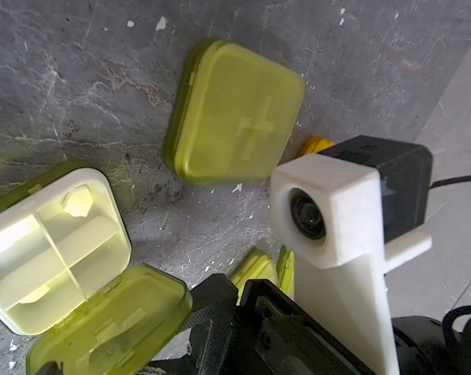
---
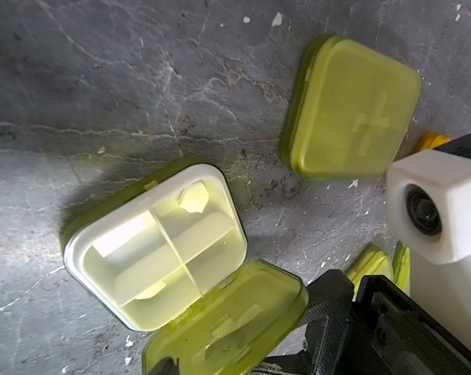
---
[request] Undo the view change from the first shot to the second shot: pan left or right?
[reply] right
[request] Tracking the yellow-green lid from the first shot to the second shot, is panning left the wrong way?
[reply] yes
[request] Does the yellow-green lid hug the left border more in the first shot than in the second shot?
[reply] yes
